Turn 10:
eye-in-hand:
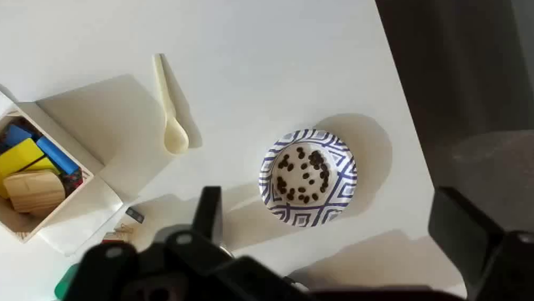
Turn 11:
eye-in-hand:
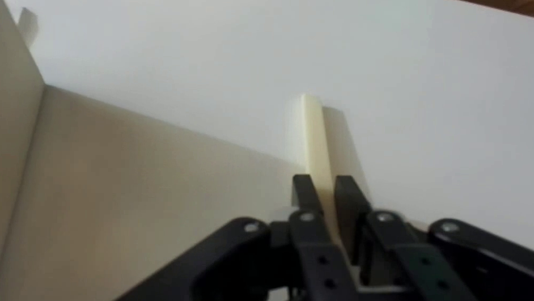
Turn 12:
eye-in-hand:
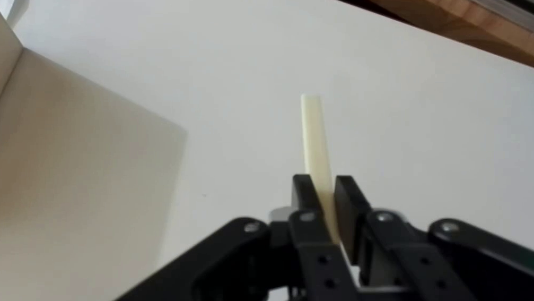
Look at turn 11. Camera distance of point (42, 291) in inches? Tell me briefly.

The depth of point (42, 291) is 5.7 in.

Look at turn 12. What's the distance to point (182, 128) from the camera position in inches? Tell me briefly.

The picture puts point (182, 128) at a depth of 10.3 in.

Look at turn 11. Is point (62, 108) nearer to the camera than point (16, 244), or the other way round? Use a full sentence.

Of the two, point (16, 244) and point (62, 108), the one nearest the camera is point (16, 244).

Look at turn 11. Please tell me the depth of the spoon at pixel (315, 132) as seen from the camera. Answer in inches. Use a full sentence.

Measured from the camera, the spoon at pixel (315, 132) is 7.8 in away.

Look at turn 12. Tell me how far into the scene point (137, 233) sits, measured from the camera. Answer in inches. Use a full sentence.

Relative to the camera, point (137, 233) sits at a depth of 8.9 in.

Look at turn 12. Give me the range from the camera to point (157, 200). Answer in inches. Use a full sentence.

The estimated depth of point (157, 200) from the camera is 9.4 in.

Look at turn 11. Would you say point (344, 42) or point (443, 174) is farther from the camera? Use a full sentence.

Of point (344, 42) and point (443, 174), the more distant from the viewpoint is point (344, 42).

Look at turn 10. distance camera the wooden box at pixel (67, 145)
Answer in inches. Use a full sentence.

The wooden box at pixel (67, 145) appears at a camera distance of 20.2 in.

